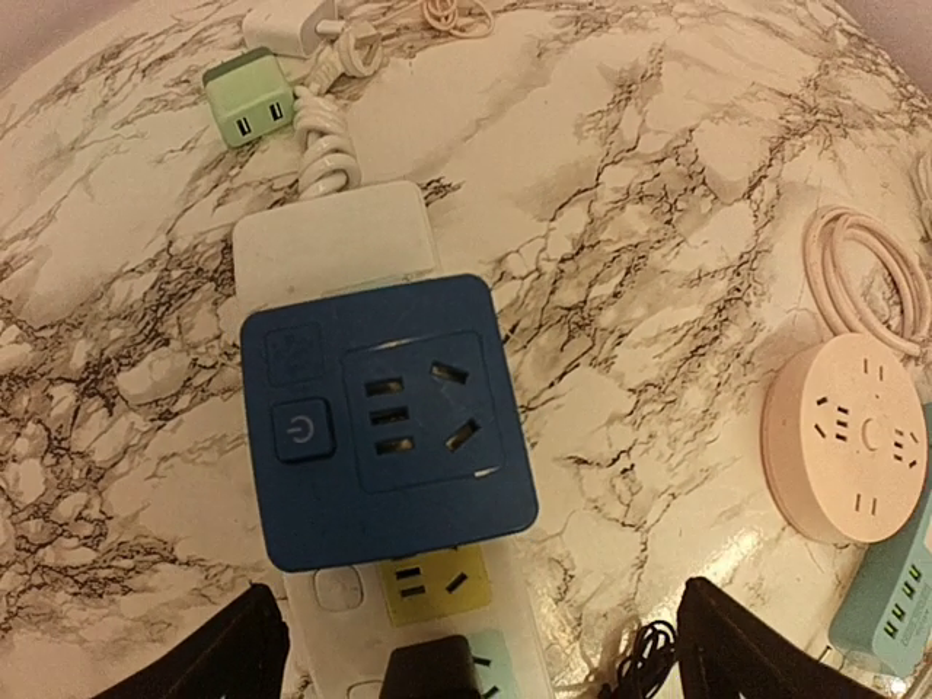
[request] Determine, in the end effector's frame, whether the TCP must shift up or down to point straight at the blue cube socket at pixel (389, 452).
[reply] You'd move up.
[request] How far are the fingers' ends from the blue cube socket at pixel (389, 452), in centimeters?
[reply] I estimate 3.9 cm.
